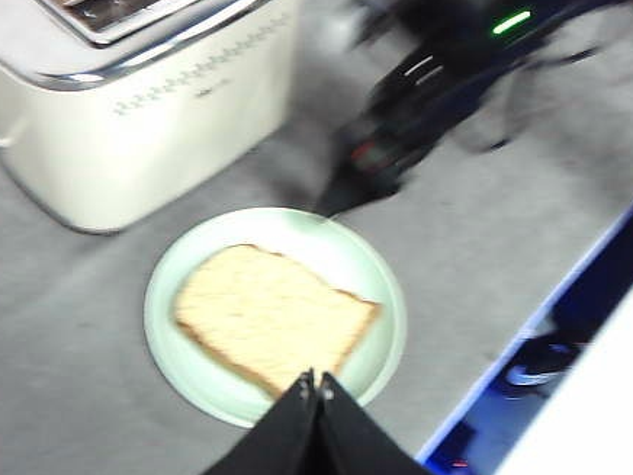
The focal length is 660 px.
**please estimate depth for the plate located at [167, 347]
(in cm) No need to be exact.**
51 cm

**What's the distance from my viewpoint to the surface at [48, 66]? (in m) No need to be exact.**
0.42 m

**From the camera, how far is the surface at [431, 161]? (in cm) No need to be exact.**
67 cm

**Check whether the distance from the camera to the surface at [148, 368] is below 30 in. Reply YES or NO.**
YES

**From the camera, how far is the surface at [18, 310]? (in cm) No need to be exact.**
52 cm

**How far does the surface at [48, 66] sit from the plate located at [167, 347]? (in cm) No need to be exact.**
22 cm

